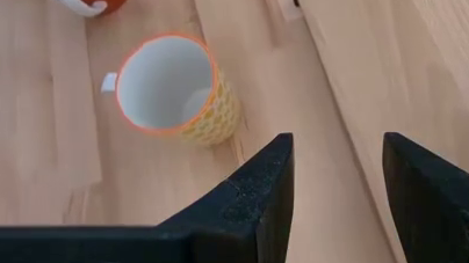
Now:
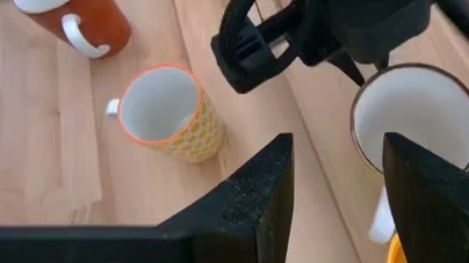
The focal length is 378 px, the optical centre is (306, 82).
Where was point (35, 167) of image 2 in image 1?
[27, 141]
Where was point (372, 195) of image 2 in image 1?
hidden
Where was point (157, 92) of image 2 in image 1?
[162, 65]
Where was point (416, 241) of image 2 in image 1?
on the gripper
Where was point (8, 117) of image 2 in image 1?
out of view
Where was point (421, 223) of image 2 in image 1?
on the gripper
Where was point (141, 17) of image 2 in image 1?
out of view
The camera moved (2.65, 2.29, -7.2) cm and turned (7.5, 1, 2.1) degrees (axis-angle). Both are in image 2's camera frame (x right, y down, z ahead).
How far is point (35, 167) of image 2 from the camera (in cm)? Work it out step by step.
Match in image 1: (27, 141)
Lens distortion: small
Corrected for the turn = (27, 141) rotated by (-7.5, -1, -2.1) degrees = (11, 205)
Shift in y = 205 − 167 = 38 px
Pixels from centre = 205 − 82 = 123 px
Depth = (focal length × move down − pixels from centre × move ahead) / shift = (378 × 2.29 − 123 × (-7.2)) / 38 = (865.62 − (-885.6)) / 38 = 1751.22 / 38 = 46.1 cm
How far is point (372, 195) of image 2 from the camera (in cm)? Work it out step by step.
Match in image 1: hidden, so can't triangulate
Depth by eye ≈ 36.1 cm
